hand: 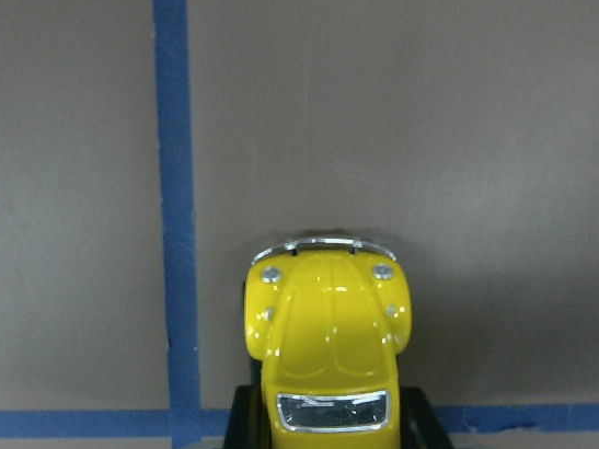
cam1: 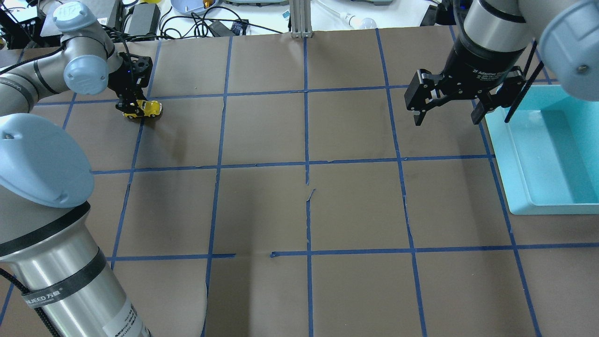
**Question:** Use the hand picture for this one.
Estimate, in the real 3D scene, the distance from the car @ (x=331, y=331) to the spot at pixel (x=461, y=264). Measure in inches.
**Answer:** 2.2 inches

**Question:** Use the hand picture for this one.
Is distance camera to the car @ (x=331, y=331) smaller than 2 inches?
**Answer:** no

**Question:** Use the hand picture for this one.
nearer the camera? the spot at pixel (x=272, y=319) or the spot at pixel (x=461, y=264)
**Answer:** the spot at pixel (x=272, y=319)

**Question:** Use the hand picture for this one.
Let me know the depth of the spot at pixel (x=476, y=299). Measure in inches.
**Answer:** 6.6 inches

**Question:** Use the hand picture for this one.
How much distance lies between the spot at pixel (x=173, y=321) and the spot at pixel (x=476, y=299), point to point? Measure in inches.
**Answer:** 4.0 inches

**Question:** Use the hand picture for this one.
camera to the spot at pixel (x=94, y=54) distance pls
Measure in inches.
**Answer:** 6.0 inches

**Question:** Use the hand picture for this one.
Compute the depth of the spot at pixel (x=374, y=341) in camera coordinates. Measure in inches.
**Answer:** 5.4 inches

